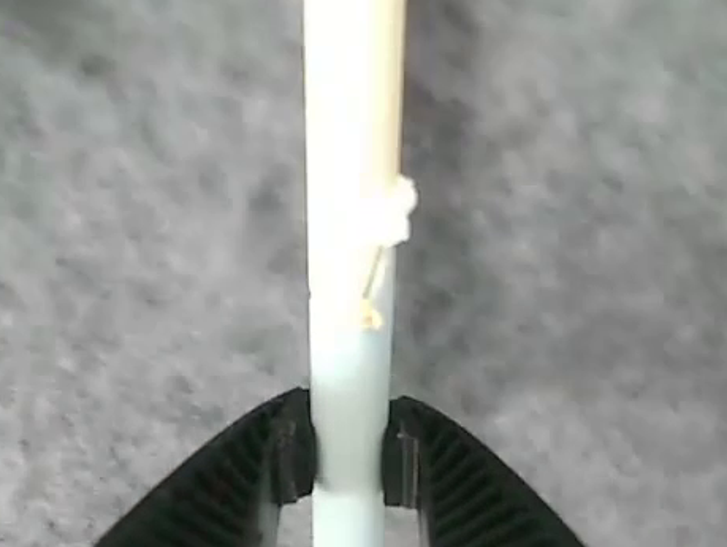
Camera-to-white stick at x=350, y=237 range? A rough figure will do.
around 98 millimeters
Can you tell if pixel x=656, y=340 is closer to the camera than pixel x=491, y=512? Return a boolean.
false
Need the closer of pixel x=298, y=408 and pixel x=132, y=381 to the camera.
pixel x=298, y=408
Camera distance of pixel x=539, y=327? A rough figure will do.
around 125 millimeters
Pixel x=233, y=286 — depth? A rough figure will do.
around 130 millimeters
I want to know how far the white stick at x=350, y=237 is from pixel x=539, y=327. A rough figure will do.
around 45 millimeters
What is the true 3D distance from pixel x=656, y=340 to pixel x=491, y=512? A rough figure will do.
around 47 millimeters
